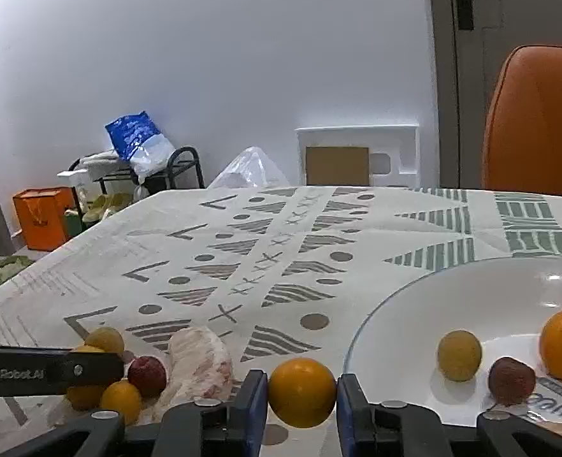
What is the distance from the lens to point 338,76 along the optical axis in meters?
1.682

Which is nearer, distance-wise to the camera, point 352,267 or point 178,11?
point 352,267

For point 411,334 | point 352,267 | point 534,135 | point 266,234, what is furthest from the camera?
point 534,135

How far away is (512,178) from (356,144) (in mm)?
1139

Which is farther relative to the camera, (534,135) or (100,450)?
(534,135)

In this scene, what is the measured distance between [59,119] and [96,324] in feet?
7.476

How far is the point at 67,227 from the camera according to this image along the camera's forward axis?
2.296 meters

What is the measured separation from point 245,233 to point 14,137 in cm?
257.2

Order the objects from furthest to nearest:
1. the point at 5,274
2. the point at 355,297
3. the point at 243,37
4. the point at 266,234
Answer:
1. the point at 5,274
2. the point at 243,37
3. the point at 266,234
4. the point at 355,297

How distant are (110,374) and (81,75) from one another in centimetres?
223.4

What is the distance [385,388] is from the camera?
0.214 meters

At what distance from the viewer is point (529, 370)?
0.668 ft

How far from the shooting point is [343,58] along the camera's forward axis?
1.647 metres

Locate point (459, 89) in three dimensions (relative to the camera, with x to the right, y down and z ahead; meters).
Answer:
(0.611, -0.493, 1.528)

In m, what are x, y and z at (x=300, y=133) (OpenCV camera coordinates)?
(0.072, -0.361, 1.785)

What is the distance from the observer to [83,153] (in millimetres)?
2289

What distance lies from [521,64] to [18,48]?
2.494m

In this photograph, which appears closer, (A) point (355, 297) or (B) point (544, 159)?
(A) point (355, 297)

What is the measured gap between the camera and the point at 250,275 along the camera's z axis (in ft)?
1.242

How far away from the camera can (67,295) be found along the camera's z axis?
394 mm

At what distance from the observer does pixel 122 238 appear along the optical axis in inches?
20.05

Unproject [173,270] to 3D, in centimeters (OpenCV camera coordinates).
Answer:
(-9.3, 3.6, 40.6)

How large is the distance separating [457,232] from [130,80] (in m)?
1.946
